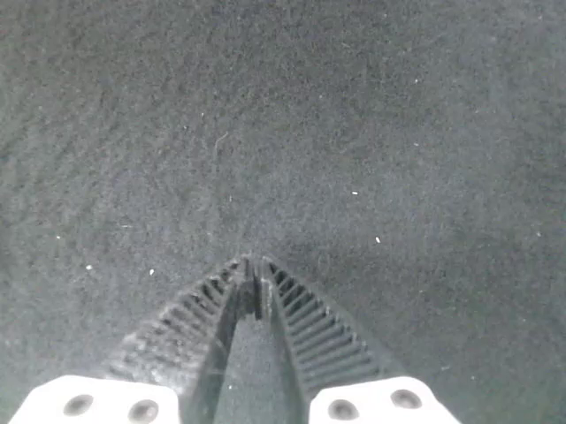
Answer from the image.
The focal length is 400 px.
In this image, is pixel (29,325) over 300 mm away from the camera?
No
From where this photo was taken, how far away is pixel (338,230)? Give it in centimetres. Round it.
~15 cm
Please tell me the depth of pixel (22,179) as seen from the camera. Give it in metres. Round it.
~0.16 m
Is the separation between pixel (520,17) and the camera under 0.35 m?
Yes
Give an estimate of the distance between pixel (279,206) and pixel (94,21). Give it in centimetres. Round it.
~10 cm
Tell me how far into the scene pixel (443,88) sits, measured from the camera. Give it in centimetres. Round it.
~15 cm
